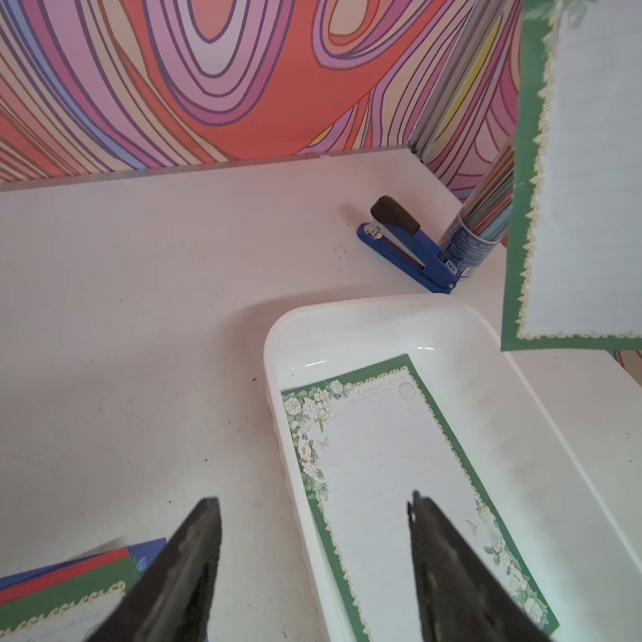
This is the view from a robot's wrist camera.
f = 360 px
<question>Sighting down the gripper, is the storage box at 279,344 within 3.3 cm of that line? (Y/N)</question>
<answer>N</answer>
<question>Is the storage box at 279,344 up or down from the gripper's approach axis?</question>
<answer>down</answer>
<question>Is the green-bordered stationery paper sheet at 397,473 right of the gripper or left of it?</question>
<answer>right</answer>
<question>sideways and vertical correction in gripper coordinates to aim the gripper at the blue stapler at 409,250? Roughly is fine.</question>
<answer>14 cm to the right, 6 cm down</answer>
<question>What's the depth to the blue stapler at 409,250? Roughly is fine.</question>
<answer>50 cm</answer>
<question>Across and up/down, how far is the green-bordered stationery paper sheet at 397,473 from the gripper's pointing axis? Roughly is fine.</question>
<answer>8 cm to the right, 18 cm down</answer>
